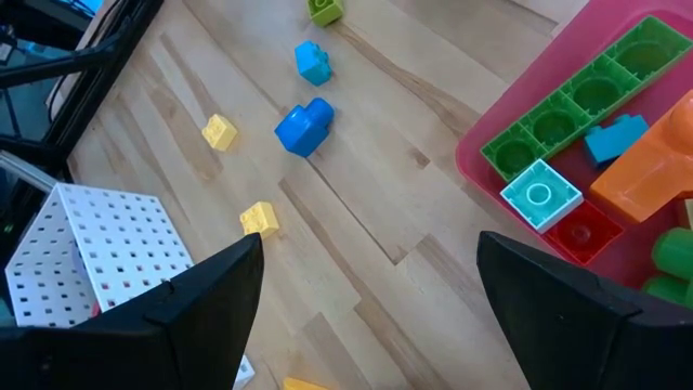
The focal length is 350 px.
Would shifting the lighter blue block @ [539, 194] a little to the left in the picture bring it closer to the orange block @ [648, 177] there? No.
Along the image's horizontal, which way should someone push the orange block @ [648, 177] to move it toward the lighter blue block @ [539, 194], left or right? Left.
